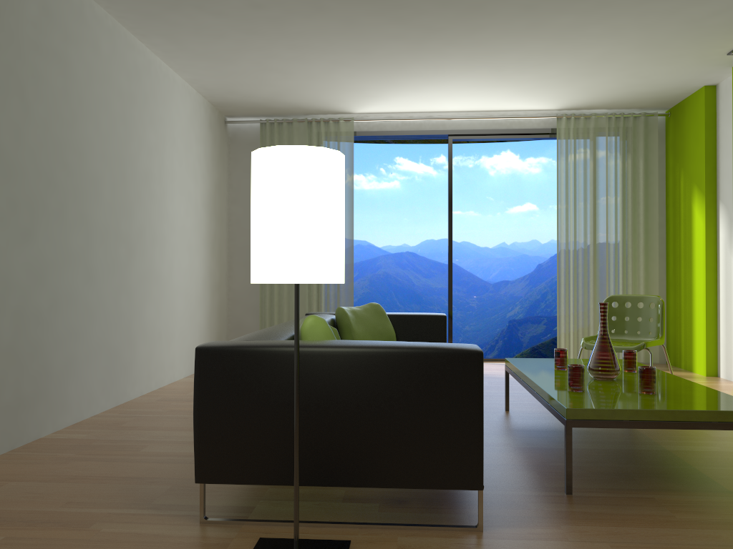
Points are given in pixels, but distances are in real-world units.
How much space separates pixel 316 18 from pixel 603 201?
371 centimetres

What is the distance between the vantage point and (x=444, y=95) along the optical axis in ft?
19.9

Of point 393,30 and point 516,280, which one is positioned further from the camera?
point 516,280

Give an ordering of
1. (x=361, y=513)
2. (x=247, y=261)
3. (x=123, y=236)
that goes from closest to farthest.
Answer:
(x=361, y=513), (x=123, y=236), (x=247, y=261)

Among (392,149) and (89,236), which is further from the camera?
(392,149)

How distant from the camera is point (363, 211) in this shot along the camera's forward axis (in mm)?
12929

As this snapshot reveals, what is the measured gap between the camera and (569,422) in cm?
254

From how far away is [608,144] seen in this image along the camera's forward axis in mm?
6522

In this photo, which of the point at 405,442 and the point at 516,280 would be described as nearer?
the point at 405,442

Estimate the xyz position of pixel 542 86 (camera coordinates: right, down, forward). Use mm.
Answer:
(1610, -1714, 5791)

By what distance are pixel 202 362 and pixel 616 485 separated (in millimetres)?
1773

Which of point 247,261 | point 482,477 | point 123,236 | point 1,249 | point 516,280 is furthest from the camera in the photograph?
point 516,280

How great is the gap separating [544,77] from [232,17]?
108 inches

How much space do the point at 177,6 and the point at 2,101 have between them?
4.73 ft

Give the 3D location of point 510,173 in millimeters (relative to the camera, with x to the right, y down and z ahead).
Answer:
(2906, -2041, 12789)

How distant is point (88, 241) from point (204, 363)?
2.15 m

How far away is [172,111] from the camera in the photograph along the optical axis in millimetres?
5335

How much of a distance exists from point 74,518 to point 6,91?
2.12 meters

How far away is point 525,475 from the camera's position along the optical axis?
9.18ft

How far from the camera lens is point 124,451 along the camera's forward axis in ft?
10.4

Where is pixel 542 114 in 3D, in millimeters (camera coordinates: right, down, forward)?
(1870, -1703, 6728)

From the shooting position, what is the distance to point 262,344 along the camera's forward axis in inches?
87.9

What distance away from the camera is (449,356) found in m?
2.16
